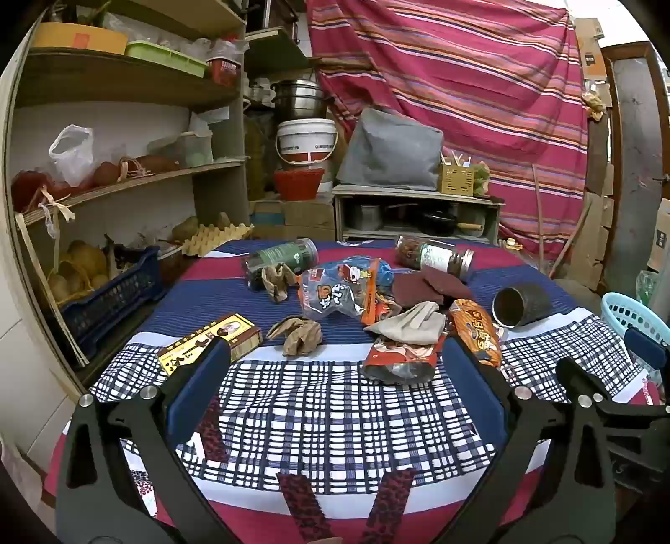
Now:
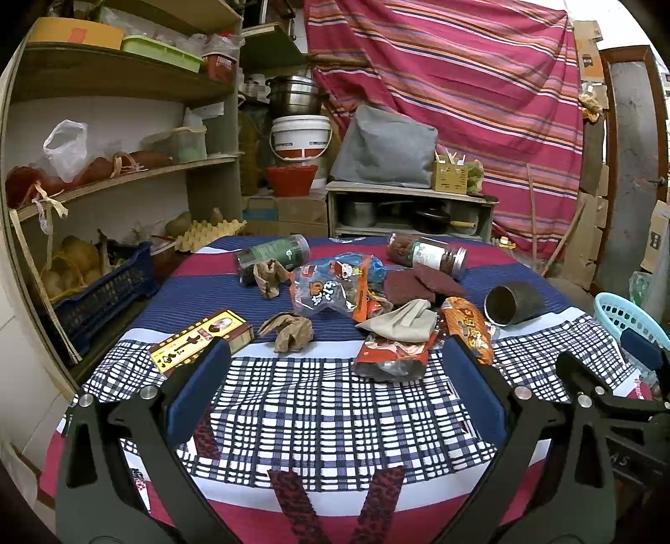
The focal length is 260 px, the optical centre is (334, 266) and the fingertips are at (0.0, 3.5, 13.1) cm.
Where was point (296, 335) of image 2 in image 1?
[305, 339]
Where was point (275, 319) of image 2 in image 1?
[284, 322]
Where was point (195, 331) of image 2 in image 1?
[203, 335]
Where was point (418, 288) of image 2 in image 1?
[427, 291]
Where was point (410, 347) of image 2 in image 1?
[419, 349]
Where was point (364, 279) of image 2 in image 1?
[372, 282]
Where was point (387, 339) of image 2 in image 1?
[395, 342]
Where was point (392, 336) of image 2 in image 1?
[401, 338]
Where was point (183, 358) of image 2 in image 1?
[191, 361]
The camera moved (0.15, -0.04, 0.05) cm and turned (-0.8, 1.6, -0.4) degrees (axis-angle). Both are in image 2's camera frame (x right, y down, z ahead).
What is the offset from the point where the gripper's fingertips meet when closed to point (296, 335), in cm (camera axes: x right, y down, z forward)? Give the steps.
Match in image 1: (305, 339)
Lens distortion: small
Without the rotation = (305, 339) rotated by (0.8, -1.6, 0.4) degrees = (297, 335)
Parallax in x = 297 - 296 = 1 px, too small to triangulate
Depth: about 25.5 cm
Right of the camera: about -3.9 cm
Down from the camera: about 7.0 cm
Offset = (right, down, depth) - fingertips = (-3.9, 7.0, 25.5) - (0.0, 3.5, 13.1) = (-3.9, 3.5, 12.4) cm
Between the fingers? no
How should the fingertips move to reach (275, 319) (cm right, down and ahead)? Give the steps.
Match in image 1: (284, 322)
Lens distortion: small
Without the rotation = (284, 322) rotated by (0.8, -1.6, 0.4) degrees = (276, 318)
Parallax in x = 276 - 275 = 1 px, too small to triangulate
Depth: about 27.4 cm
Right of the camera: about -6.5 cm
Down from the camera: about 5.7 cm
Offset = (right, down, depth) - fingertips = (-6.5, 5.7, 27.4) - (0.0, 3.5, 13.1) = (-6.5, 2.2, 14.3) cm
Between the fingers? no
